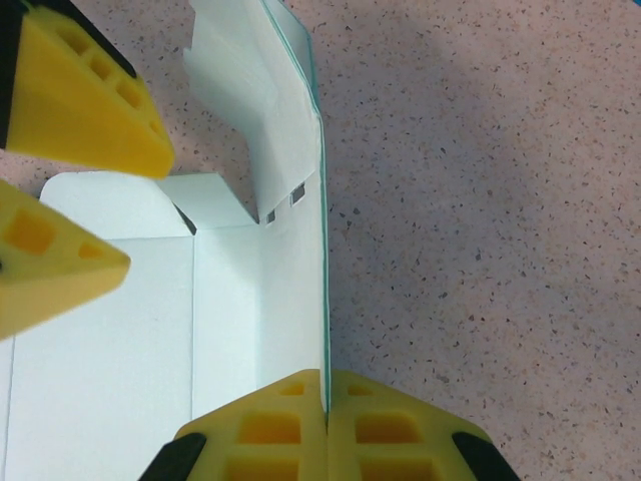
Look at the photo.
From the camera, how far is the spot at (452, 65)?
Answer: Approximately 0.266m
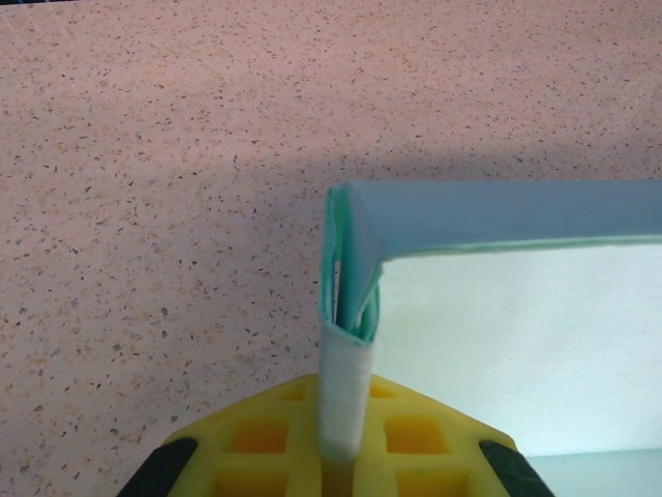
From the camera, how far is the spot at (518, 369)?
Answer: Approximately 0.136m
